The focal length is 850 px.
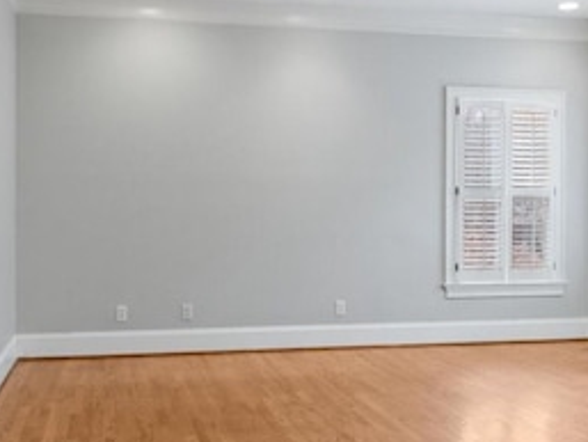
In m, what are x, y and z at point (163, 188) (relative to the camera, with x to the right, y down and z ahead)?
(-1.04, -0.25, 6.88)

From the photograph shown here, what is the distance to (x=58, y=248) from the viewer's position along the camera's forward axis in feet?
22.0

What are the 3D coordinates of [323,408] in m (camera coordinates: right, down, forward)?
(0.18, 1.11, 4.97)

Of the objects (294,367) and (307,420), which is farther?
(294,367)

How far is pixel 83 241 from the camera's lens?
6750 mm

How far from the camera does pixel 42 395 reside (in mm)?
5399

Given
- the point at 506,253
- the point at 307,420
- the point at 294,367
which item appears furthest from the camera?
the point at 506,253

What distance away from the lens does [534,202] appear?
7.44 metres

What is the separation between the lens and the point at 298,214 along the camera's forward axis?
7.09m

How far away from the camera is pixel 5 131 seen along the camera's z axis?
19.9 ft

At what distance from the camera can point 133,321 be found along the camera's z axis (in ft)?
22.4

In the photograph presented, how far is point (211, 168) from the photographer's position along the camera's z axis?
22.8 ft

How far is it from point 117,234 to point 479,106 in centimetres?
325

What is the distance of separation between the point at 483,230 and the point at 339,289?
1.39 m

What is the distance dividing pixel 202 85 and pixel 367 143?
1446 millimetres

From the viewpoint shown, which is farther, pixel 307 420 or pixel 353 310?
pixel 353 310

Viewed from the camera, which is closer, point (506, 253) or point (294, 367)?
point (294, 367)

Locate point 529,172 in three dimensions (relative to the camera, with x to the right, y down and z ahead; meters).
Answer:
(2.09, -0.42, 7.44)

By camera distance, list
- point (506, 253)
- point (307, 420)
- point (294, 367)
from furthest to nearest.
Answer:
point (506, 253) → point (294, 367) → point (307, 420)

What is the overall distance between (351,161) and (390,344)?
62.6 inches

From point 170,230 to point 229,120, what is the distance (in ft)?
3.33

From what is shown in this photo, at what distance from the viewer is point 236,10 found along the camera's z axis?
6975mm

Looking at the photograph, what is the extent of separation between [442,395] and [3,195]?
10.7ft
